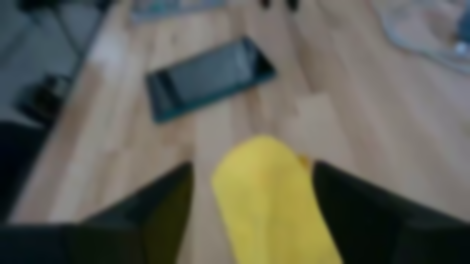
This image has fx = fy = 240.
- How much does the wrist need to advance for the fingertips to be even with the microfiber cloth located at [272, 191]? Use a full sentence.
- In the gripper's forward direction, the gap from the tips to the microfiber cloth located at [272, 191] measures 9.4 cm.
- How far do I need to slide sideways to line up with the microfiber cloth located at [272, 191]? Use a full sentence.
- To be in line with the microfiber cloth located at [272, 191], the fingertips should slide 2.5 cm right.
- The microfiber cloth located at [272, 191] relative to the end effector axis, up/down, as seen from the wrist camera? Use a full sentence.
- In the wrist camera image, the vertical offset of the microfiber cloth located at [272, 191] from the gripper's pointing line is 7.2 cm down.
